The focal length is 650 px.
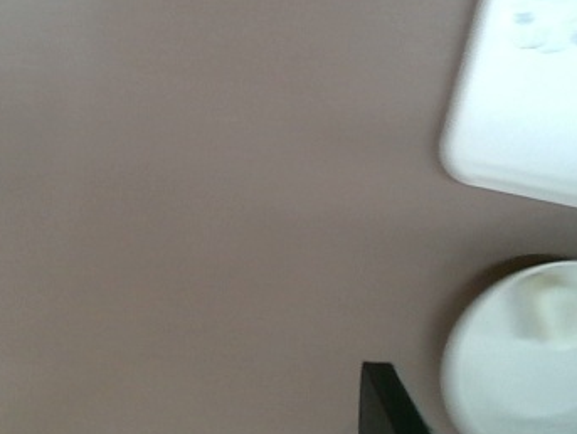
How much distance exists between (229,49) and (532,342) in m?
0.384

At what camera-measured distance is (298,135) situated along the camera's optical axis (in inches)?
22.24

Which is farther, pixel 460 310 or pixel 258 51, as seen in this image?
pixel 460 310

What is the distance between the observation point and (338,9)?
1.776 feet

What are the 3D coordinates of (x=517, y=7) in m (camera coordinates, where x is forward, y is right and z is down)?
(0.557, 0.191, -0.176)

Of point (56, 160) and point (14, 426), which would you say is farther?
point (14, 426)

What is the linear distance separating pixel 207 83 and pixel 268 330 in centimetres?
23.1

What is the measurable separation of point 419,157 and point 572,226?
156 mm

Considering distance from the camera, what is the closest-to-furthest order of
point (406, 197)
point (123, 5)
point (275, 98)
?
1. point (123, 5)
2. point (275, 98)
3. point (406, 197)

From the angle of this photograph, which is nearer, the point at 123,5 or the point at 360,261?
the point at 123,5

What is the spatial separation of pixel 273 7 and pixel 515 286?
0.330 m

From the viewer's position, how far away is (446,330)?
631mm

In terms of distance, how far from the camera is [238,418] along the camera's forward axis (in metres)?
0.627

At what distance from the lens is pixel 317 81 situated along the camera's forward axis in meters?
0.555

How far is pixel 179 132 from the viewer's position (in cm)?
55.1

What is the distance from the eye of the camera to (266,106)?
1.821 ft

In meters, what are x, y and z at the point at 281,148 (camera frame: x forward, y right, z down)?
(0.566, -0.007, -0.060)

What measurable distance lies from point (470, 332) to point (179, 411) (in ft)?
0.908

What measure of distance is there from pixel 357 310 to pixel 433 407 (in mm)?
124

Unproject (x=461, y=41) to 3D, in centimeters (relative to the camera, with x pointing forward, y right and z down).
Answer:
(56.2, 14.6, -15.0)

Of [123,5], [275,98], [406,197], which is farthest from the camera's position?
[406,197]

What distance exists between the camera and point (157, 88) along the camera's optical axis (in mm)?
538

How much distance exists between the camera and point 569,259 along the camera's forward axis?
62.8 cm
